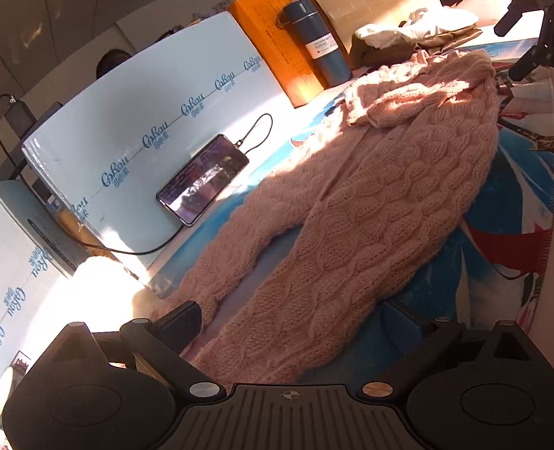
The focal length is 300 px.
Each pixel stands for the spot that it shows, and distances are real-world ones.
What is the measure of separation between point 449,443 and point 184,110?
0.512 meters

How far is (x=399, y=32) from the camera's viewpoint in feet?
1.407

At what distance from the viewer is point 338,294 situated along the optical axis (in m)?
0.168

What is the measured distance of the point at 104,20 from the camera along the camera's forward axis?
8.782ft

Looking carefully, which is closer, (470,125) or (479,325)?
(479,325)

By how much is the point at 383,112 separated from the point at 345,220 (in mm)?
159

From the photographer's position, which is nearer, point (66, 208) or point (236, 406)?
point (236, 406)

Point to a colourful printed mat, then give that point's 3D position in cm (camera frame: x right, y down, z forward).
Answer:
(505, 212), at (14.1, -0.8, 14.2)

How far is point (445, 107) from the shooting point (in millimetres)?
245

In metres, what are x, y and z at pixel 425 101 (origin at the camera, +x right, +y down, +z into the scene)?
(0.155, -0.133, 0.264)

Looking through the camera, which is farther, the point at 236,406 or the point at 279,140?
the point at 279,140

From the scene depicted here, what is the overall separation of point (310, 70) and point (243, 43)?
168 mm

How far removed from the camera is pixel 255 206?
0.319m

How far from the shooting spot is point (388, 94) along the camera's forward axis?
30.1 cm

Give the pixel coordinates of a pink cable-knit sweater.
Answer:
[390,181]

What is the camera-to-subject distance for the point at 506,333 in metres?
0.071

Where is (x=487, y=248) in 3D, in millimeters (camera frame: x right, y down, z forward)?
(119, 13, 137)

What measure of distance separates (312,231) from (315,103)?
449 mm

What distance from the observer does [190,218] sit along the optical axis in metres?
0.439
